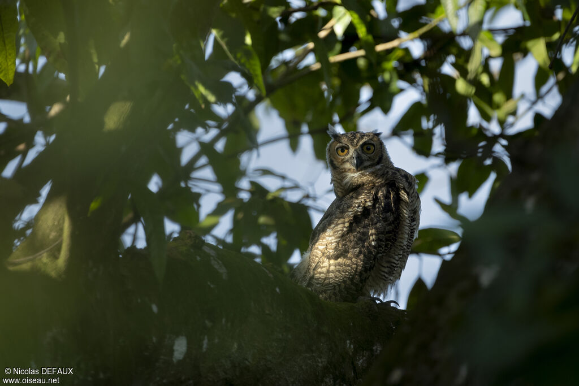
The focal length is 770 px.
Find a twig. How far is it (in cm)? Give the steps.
Location: (380, 46)
Opposite edges: (310, 70), (445, 17)
Size in pixels = √((445 − 310)² + (70 − 17)²) = 145 px
Real size ≈ 41.0 cm
Distance = focal length × real size ÷ size in pixels = 770 × 41.0 ÷ 145 = 217.7 cm
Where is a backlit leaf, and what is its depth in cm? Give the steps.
Location: (433, 240)
Opposite edges: (412, 245), (458, 234)
Size in pixels = √((458 − 412)² + (245 − 234)²) = 47 px
Real size ≈ 12.0 cm
Distance = focal length × real size ÷ size in pixels = 770 × 12.0 ÷ 47 = 196.6 cm
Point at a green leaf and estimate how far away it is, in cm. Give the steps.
Location: (152, 228)
Opposite edges: (144, 188), (161, 281)
Size in pixels = √((161 − 144)² + (281 − 188)²) = 95 px
Real size ≈ 15.1 cm
Distance = focal length × real size ÷ size in pixels = 770 × 15.1 ÷ 95 = 122.4 cm
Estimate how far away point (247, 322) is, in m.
1.41
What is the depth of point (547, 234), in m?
1.03
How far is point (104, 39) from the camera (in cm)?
138.1
